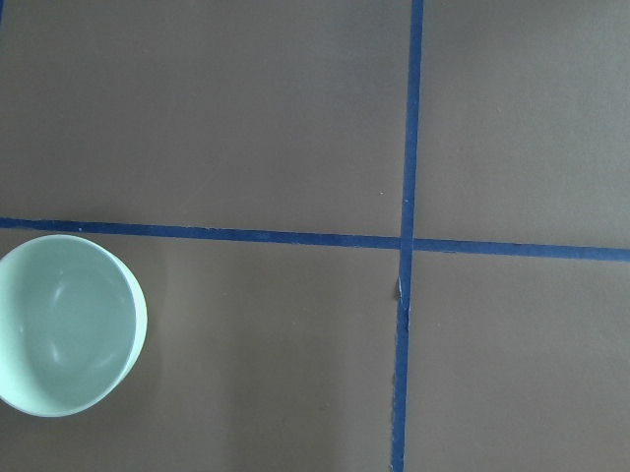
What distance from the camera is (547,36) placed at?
0.383 m

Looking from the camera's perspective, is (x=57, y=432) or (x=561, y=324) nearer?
(x=561, y=324)

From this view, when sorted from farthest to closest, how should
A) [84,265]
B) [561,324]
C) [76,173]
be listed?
[76,173] → [84,265] → [561,324]

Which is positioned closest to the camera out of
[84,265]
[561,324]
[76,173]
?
[561,324]

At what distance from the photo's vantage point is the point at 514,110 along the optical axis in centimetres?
38.0

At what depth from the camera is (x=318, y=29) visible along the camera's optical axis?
404 mm

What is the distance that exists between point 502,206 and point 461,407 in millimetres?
166

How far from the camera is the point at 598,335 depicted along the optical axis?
0.356 metres

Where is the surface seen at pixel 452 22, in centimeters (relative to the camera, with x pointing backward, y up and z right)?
(-39.2, 18.4, 11.7)

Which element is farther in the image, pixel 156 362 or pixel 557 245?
pixel 156 362

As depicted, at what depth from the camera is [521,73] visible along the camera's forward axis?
0.382 meters

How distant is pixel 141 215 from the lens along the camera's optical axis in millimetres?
405

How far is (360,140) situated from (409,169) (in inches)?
1.90

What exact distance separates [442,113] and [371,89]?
0.064 metres

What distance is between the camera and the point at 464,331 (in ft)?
1.203

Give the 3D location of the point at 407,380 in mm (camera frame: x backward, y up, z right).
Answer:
(-368, -118, 73)

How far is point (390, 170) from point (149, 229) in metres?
0.217

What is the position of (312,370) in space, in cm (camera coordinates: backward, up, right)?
(-37.6, -11.2, -0.3)

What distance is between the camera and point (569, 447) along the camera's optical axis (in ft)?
1.150

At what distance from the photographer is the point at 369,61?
1.300ft

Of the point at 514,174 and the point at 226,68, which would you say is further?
the point at 226,68

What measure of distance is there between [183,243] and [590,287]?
0.337 m

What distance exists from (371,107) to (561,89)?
157 millimetres
